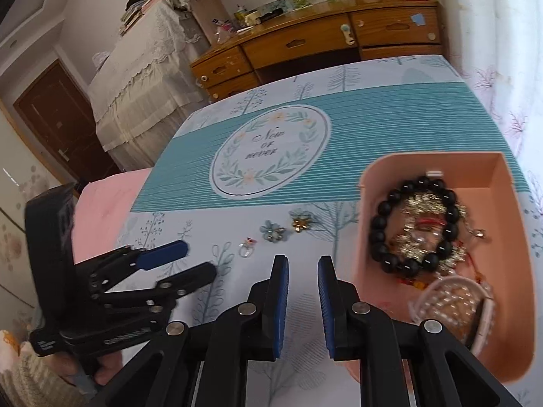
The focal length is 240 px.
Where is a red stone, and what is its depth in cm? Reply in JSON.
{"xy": [247, 248], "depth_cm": 24.8}
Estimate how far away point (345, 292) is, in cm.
9.2
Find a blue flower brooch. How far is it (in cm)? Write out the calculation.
Location: (273, 231)
Edges: (260, 227), (286, 239)
Size in the image = √((286 − 260)² + (239 − 227)²) = 29 px
Physical size ≈ 2.9 cm
Distance = focal length × physical size / size in the image = 240 × 2.9 / 29 = 24.0 cm
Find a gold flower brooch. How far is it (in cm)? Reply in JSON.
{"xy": [301, 223], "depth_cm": 23.7}
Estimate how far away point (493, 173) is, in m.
0.162
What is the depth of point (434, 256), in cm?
14.7
